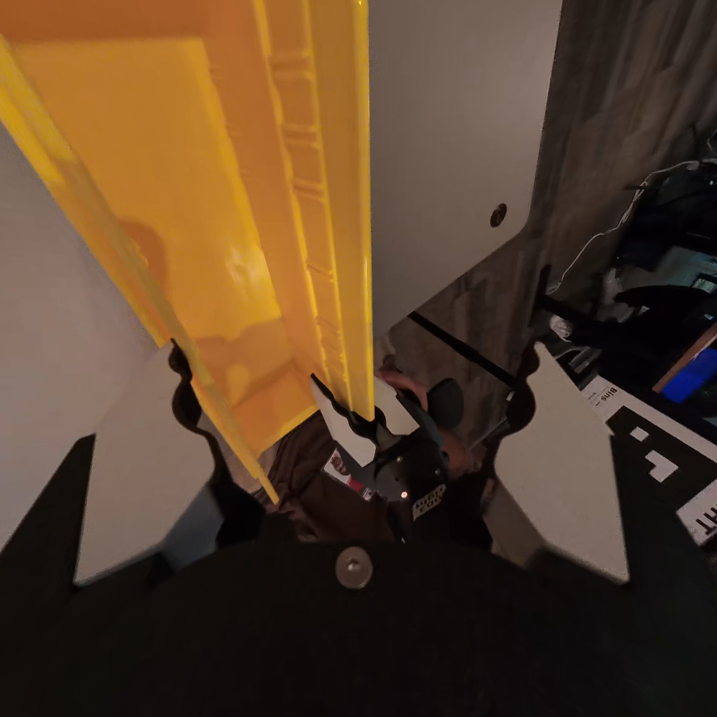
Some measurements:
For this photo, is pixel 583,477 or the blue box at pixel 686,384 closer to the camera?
It's pixel 583,477.
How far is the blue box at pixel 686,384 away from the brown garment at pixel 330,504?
Around 2.160 m, point to point.
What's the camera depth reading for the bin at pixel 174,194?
0.180 m, roughly.
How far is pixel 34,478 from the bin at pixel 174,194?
Straight line: 0.339 m.
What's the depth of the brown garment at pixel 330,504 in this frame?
Roughly 0.595 m.
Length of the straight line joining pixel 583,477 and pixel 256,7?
0.202 m or so.
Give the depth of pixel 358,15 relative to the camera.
Depth: 0.101 m.
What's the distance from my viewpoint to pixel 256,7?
About 0.123 m.
